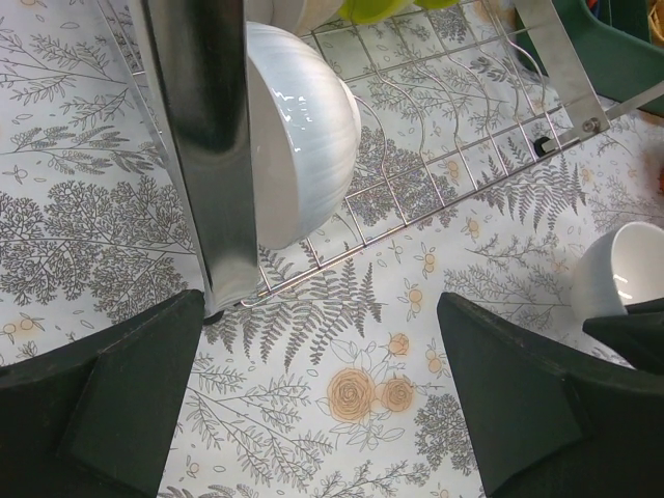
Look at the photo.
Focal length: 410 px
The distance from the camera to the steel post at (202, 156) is 9.9cm.
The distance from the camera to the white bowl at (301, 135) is 17.1cm.
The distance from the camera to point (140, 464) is 10.2cm.
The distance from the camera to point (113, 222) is 27.5cm.
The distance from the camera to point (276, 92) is 16.9cm.
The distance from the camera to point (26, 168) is 26.3cm.
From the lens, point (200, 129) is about 9.3cm away.
